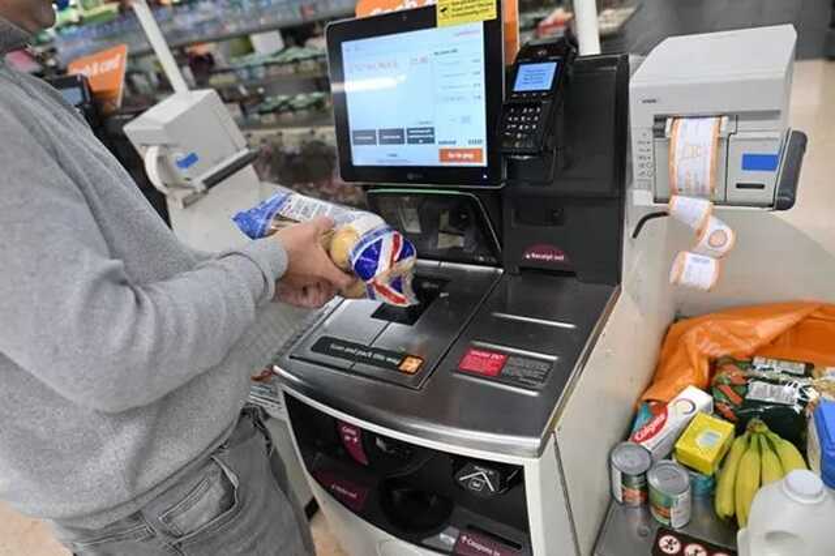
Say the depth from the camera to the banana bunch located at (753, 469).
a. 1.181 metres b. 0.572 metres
a. 1.181 metres

